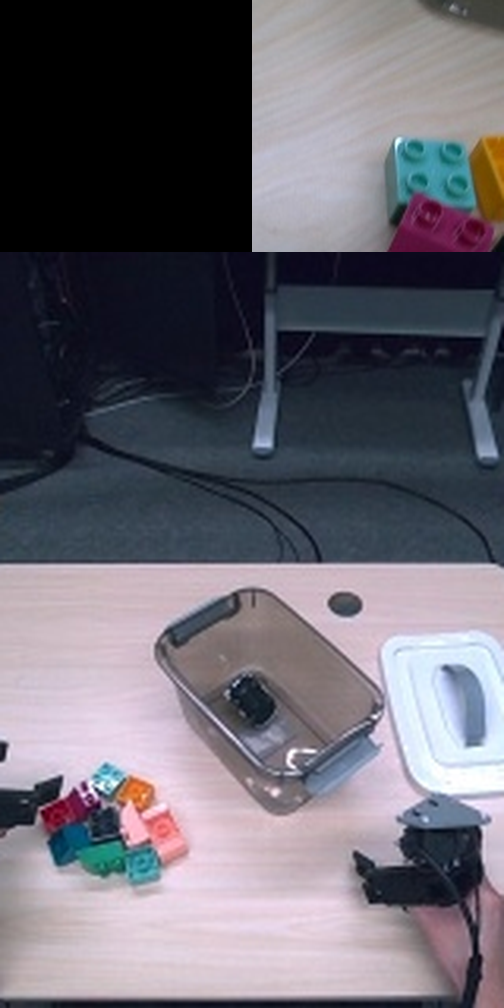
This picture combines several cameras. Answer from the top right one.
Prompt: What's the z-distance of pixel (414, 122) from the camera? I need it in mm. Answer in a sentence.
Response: Pixel (414, 122) has a depth from the camera of 224 millimetres.

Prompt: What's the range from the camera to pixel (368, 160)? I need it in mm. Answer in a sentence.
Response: In this image, the depth of pixel (368, 160) is roughly 205 millimetres.

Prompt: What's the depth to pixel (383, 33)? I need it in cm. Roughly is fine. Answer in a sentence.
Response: The camera sees pixel (383, 33) at a depth of 26 centimetres.

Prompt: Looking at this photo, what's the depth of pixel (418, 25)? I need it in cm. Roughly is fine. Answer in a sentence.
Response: Along the camera's viewing axis, pixel (418, 25) is 27 centimetres out.

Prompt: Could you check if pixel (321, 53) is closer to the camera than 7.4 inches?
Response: No.

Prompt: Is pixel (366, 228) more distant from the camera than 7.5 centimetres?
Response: Yes.

